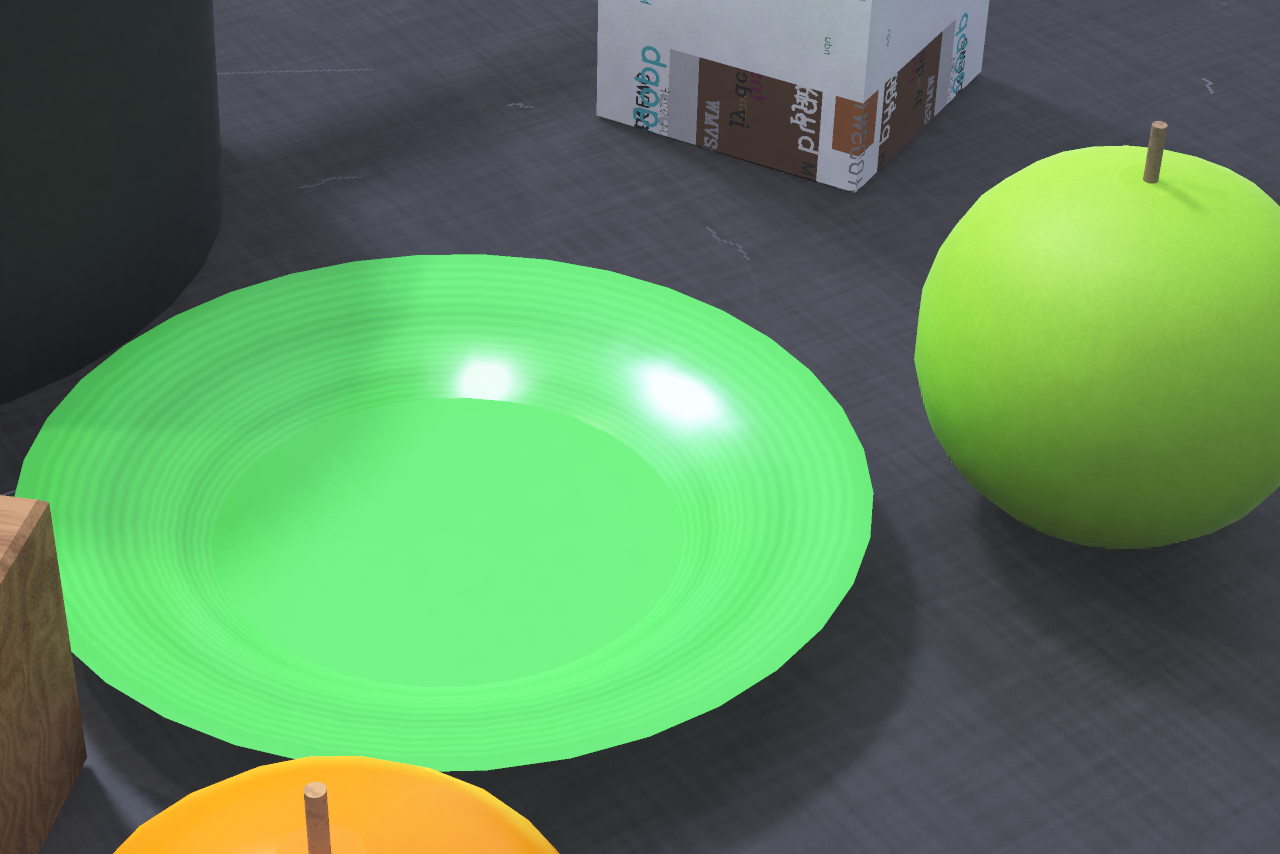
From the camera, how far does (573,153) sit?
1.750ft

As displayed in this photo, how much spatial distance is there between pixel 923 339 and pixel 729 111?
13.1cm

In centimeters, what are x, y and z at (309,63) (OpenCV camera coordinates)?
(-7.7, -8.5, 56.5)

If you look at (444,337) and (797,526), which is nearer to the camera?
(797,526)

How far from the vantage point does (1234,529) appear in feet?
1.41

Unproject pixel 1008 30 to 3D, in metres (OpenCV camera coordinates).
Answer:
(0.089, -0.096, 0.588)

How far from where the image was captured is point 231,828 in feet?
0.90

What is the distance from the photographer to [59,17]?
0.42 metres

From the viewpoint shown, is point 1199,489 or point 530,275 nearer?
point 1199,489

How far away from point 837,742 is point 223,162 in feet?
0.71

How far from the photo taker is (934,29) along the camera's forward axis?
53.2cm

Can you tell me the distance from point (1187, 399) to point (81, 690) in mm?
181

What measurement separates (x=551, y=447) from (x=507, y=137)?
0.12m

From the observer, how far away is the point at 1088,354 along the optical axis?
0.38 metres

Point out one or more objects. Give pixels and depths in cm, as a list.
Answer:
- plate [448, 511]: 42.1 cm

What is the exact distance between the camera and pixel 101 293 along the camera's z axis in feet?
1.50

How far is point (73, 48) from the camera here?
0.43 metres

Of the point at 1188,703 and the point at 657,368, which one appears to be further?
the point at 657,368
